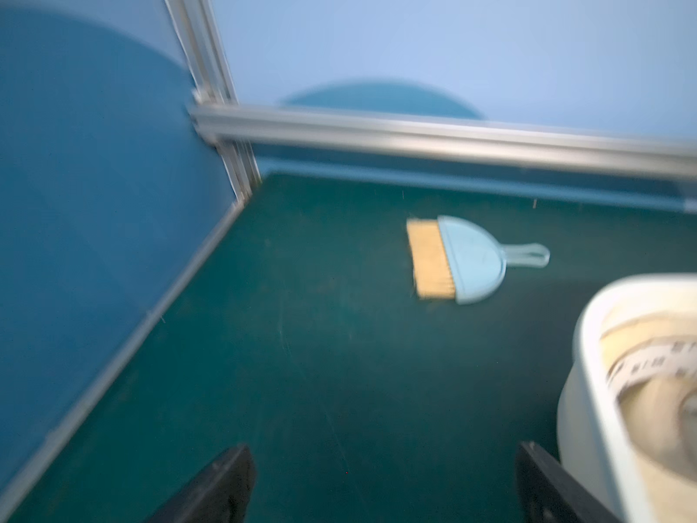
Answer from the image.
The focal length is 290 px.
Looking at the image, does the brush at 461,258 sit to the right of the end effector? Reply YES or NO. YES
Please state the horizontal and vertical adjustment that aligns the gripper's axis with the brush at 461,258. It's 3.1 inches right and 1.5 inches down in the gripper's frame.
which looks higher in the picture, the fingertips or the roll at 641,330 In the picture, the roll at 641,330 appears higher than the fingertips.
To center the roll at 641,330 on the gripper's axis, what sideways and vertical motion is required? In gripper coordinates, pointing the fingers straight at the roll at 641,330 calls for a shift of 6.4 inches right and 1.0 inches down.
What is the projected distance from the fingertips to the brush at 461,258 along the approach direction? Something like 8.6 inches.
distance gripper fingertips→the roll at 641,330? The roll at 641,330 is 7.3 inches away.
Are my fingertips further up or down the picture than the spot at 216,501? In the picture, the fingertips appear further up.
